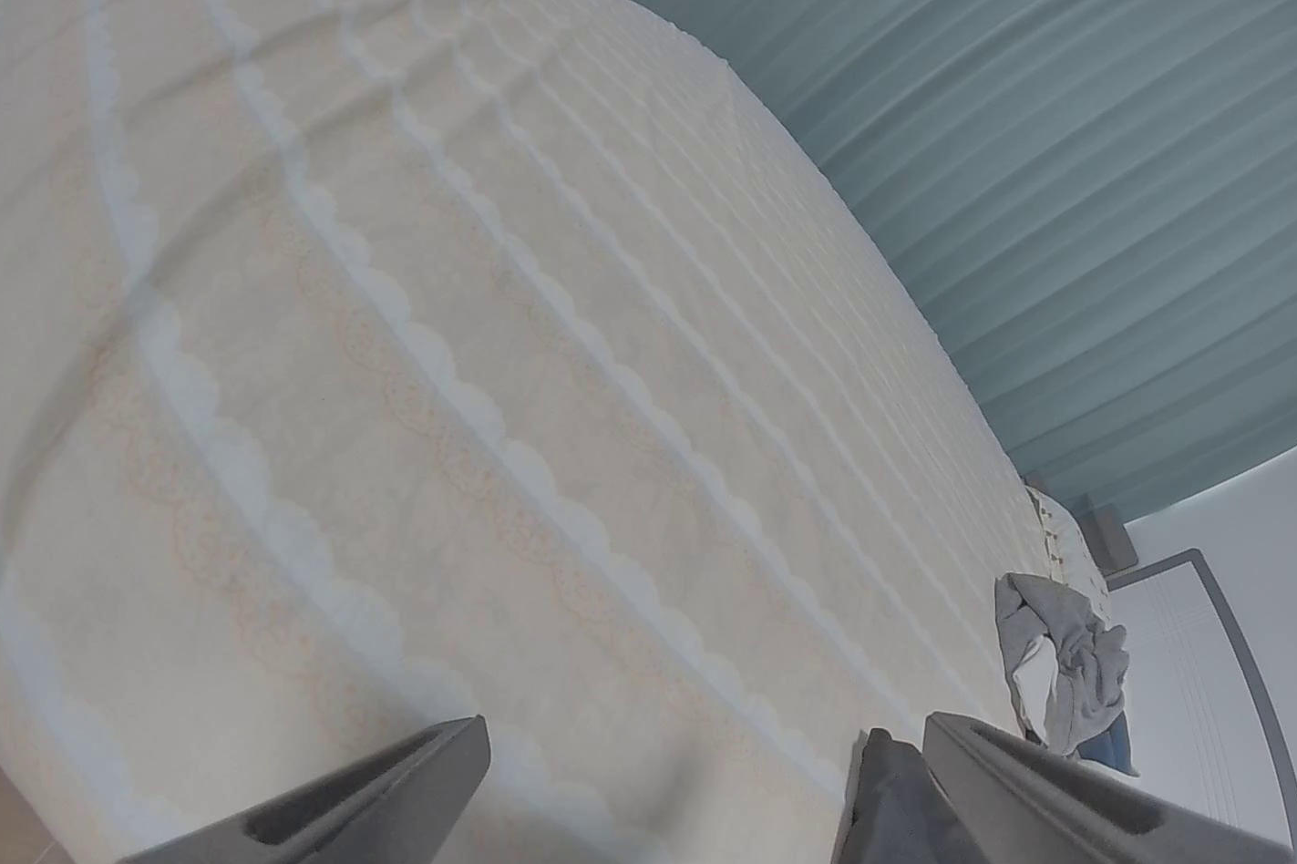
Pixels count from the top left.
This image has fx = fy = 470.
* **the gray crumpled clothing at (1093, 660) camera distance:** 467 mm
